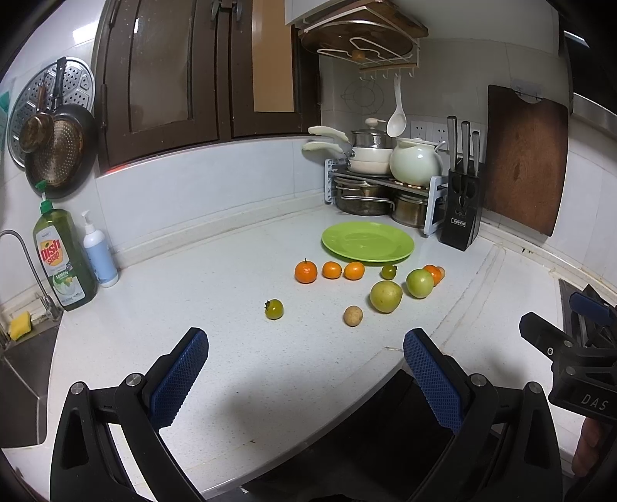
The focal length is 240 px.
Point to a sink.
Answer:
(19, 371)

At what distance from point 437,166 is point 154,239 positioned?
76.3 cm

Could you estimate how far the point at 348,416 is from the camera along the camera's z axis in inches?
8.61

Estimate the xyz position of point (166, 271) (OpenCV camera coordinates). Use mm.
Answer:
(-317, 21, 471)

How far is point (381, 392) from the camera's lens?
254mm

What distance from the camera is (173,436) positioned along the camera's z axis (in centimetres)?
17.3

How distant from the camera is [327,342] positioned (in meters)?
0.303

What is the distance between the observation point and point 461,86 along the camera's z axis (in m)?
0.451

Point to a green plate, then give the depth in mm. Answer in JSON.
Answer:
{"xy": [367, 241], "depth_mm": 561}

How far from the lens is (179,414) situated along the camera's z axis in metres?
0.200

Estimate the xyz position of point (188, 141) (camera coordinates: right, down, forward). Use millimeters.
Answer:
(-329, -338, 543)

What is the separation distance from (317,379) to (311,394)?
0.82 inches

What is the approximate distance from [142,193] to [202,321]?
15.13 inches

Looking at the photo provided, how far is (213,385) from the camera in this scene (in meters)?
0.241

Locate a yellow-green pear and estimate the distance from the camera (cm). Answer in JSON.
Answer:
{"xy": [386, 295], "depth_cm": 32.6}

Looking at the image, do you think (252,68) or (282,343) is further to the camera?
(252,68)

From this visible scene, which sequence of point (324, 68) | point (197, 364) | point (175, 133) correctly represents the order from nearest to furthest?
point (197, 364)
point (175, 133)
point (324, 68)

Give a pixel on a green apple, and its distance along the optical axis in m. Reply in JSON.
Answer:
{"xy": [419, 283], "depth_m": 0.352}

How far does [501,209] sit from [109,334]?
3.189 feet

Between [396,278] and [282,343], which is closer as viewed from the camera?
[282,343]

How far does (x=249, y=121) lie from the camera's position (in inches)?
24.75
